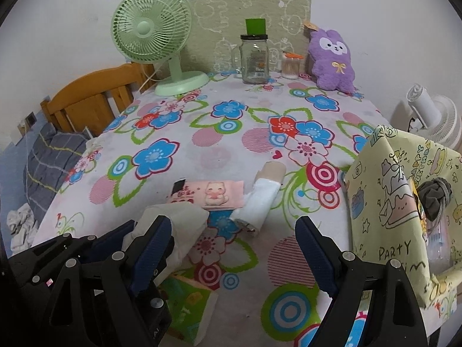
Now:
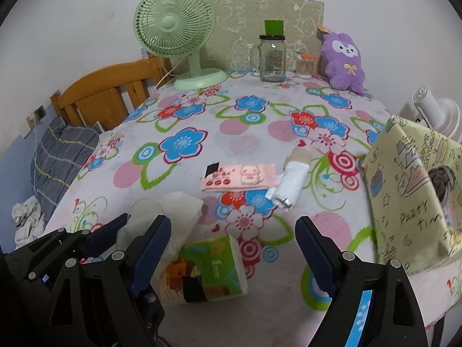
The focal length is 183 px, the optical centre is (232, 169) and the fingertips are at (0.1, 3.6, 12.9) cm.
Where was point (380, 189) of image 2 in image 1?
[360, 211]
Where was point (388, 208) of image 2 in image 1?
[367, 235]
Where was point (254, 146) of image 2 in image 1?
[225, 159]
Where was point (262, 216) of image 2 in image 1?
[224, 240]
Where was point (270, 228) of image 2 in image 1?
[232, 253]
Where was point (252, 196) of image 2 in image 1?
[216, 218]
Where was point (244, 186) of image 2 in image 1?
[208, 206]
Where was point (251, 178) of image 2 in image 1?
[215, 199]
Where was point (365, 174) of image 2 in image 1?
[347, 190]
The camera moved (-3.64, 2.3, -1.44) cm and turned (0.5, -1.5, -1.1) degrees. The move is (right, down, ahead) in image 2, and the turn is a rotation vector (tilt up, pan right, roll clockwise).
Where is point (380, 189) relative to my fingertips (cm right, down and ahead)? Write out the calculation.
In image 1: (360, 211)
Lens distortion: too large to triangulate
Estimated depth ≈ 15.5 cm
Right of the camera ≈ 16.5 cm
Down from the camera ≈ 2.2 cm
Offset = (right, down, depth) − fingertips = (16.5, 2.2, 15.5) − (0.1, 3.6, 12.9) = (16.4, -1.4, 2.6) cm
Would the fingertips close on that exact spot? no
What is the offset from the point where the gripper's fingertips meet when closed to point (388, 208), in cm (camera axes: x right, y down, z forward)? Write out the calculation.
In image 1: (367, 235)
Lens distortion: too large to triangulate
Estimated depth ≈ 13.2 cm
Right of the camera ≈ 15.7 cm
Down from the camera ≈ 3.9 cm
Offset = (right, down, depth) − fingertips = (15.7, 3.9, 13.2) − (0.1, 3.6, 12.9) = (15.6, 0.3, 0.3) cm
Would the fingertips close on that exact spot? no
